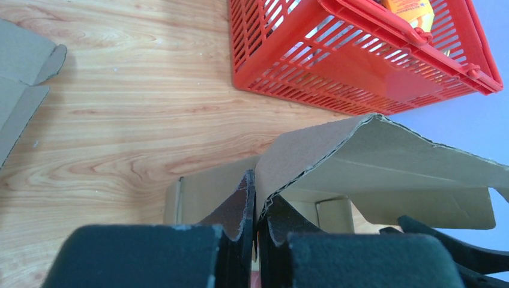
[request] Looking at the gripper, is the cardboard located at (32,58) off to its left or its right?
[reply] left
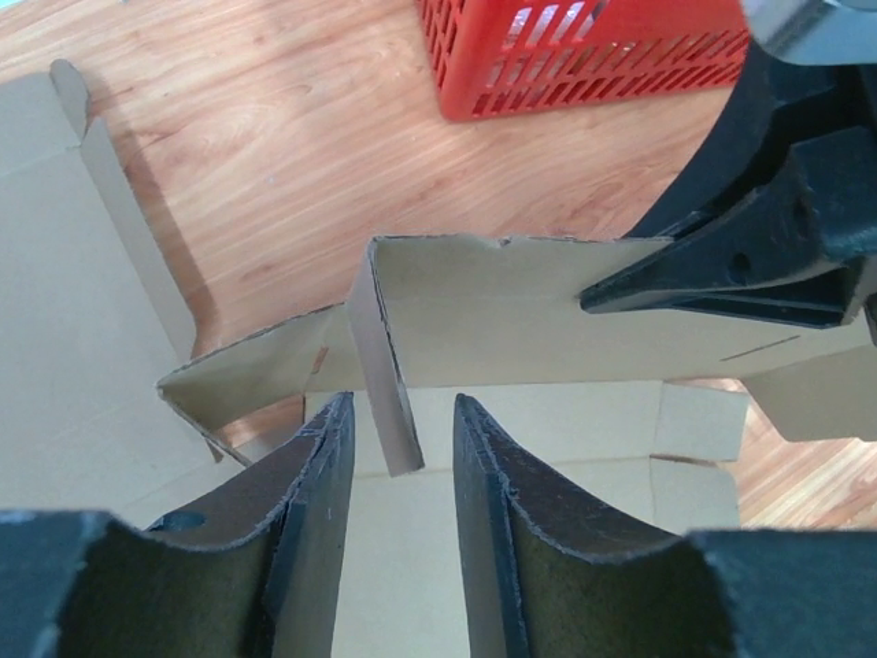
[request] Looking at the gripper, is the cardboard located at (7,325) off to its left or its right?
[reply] left
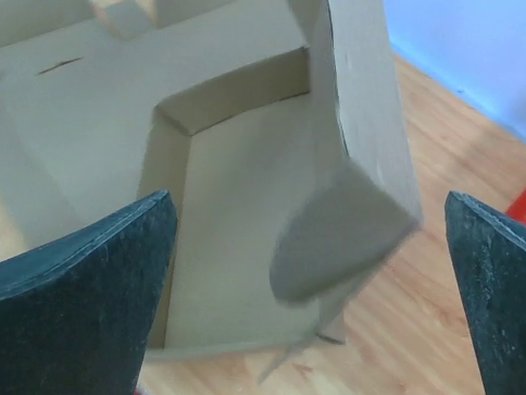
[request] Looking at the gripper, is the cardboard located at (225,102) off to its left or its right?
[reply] left
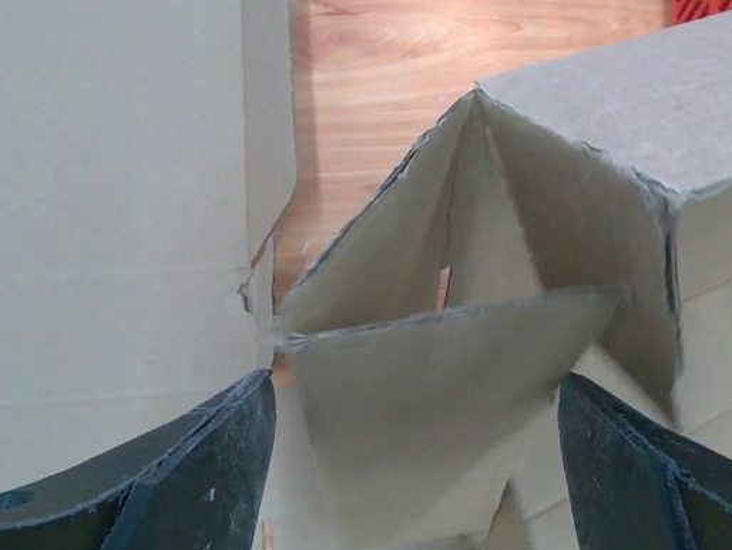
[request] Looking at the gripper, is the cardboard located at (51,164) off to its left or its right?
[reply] left
